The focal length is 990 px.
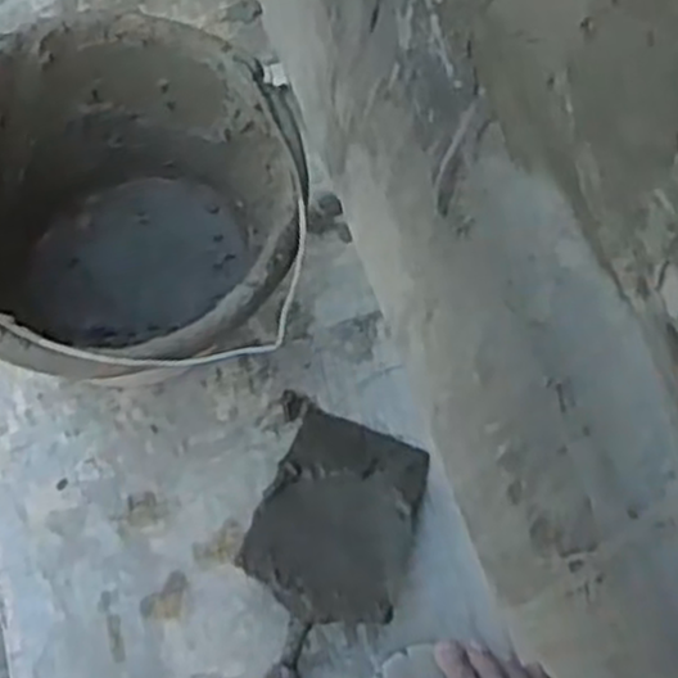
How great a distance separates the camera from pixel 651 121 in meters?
0.647

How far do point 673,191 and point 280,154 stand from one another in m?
0.261

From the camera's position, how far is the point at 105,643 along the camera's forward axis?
2.034ft

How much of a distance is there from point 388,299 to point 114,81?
0.729m

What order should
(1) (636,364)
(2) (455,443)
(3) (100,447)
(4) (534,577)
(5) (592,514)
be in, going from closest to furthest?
1. (3) (100,447)
2. (1) (636,364)
3. (5) (592,514)
4. (4) (534,577)
5. (2) (455,443)

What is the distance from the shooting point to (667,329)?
0.704 metres

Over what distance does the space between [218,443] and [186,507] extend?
48mm

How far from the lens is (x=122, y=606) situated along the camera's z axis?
62.9 centimetres

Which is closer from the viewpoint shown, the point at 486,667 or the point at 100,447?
the point at 486,667

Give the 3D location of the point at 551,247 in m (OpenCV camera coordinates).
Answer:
(0.185, -0.081, 0.866)

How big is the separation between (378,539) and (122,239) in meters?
0.288

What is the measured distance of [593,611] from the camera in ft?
3.156

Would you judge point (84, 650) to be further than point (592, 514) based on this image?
No

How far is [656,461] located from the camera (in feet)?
2.558

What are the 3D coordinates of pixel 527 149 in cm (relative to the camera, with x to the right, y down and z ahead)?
(16.4, -16.6, 85.7)

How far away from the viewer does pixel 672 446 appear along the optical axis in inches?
29.63

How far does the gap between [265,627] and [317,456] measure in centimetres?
11.0

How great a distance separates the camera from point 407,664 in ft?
1.977

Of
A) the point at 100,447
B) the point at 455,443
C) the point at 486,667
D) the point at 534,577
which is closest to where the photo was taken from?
the point at 486,667

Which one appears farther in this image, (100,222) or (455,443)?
(455,443)

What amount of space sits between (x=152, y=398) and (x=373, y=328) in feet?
0.536

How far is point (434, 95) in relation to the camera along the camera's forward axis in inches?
40.34

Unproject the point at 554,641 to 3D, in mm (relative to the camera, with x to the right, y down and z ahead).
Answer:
(225, 314, 1086)
